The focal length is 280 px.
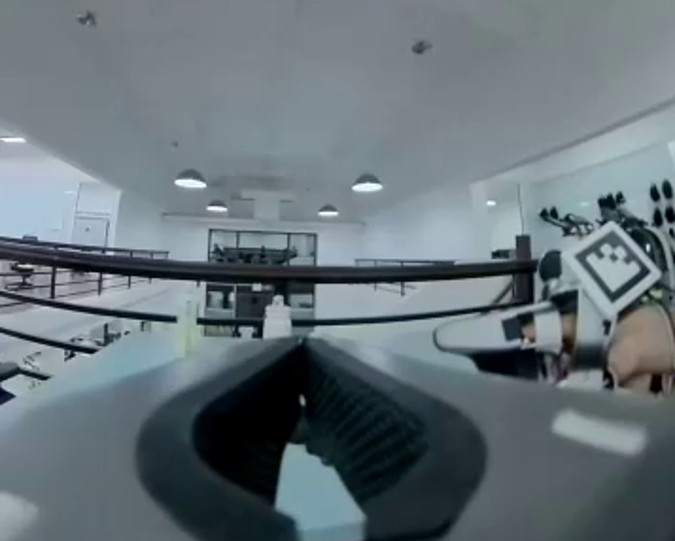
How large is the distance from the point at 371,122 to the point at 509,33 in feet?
8.919

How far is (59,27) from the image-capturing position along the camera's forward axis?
57.05 inches

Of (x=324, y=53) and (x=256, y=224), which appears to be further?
(x=256, y=224)

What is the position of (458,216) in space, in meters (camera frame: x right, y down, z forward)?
(2.117, -0.865, 4.803)

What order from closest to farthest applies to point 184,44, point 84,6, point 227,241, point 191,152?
point 84,6 → point 184,44 → point 191,152 → point 227,241

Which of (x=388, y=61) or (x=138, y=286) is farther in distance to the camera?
(x=138, y=286)

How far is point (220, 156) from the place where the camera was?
564.3 centimetres

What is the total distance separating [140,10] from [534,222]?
6627mm

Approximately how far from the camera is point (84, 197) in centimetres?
419.7

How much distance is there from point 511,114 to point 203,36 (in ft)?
13.300

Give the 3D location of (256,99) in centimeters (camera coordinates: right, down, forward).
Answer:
(-126.1, -268.6, 383.1)

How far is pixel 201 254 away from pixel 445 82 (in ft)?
19.932

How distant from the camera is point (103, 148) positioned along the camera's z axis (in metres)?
3.158

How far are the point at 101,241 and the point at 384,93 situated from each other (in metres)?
5.718

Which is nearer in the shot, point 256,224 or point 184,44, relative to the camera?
point 184,44

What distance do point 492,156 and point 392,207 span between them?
2.958 m

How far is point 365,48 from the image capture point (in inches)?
112.40

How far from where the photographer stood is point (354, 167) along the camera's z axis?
645.1cm

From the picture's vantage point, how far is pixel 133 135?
374.1 centimetres

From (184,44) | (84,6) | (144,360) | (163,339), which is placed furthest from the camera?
(184,44)

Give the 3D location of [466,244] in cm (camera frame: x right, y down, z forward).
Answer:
(215.0, -36.2, 467.6)

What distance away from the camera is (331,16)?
2.312 m

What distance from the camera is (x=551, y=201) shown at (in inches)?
174.76
